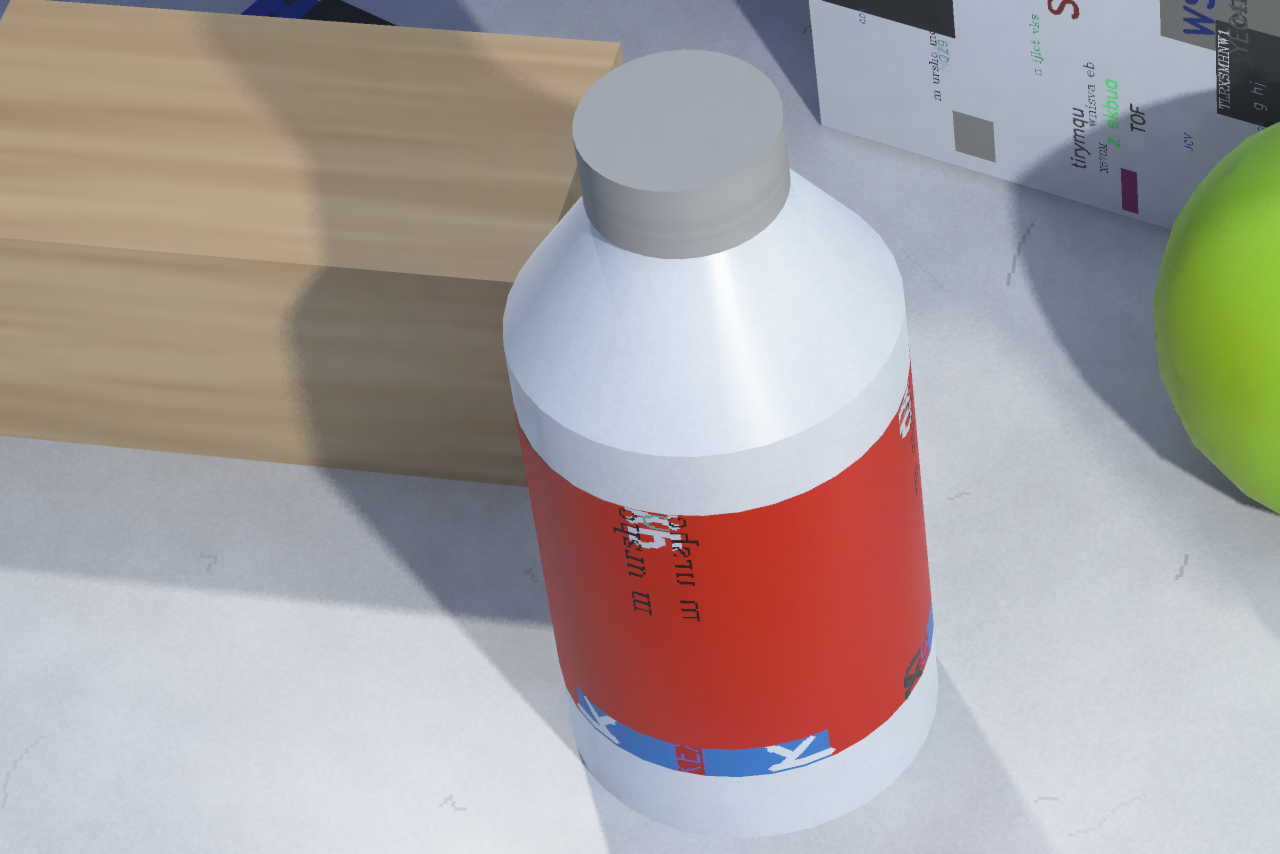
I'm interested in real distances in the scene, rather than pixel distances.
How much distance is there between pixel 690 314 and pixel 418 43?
0.148 metres

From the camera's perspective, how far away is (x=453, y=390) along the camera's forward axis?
29.49 inches

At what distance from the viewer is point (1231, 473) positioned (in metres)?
0.718

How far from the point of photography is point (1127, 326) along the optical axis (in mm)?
774

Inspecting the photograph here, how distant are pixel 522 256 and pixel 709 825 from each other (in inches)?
3.89

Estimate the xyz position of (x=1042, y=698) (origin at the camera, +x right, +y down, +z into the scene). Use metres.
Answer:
(0.064, 0.043, 0.718)

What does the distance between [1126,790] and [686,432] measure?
108 mm

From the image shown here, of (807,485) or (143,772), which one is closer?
(807,485)

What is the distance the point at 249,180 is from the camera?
751 mm

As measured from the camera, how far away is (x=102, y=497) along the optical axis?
771mm

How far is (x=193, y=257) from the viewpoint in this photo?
2.428 ft

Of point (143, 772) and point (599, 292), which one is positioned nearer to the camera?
point (599, 292)

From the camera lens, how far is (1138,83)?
76.8cm

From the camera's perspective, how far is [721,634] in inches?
26.37

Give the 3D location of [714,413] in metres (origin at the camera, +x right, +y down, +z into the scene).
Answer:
(0.011, -0.002, 0.642)

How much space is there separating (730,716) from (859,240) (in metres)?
0.077

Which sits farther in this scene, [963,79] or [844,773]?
[963,79]
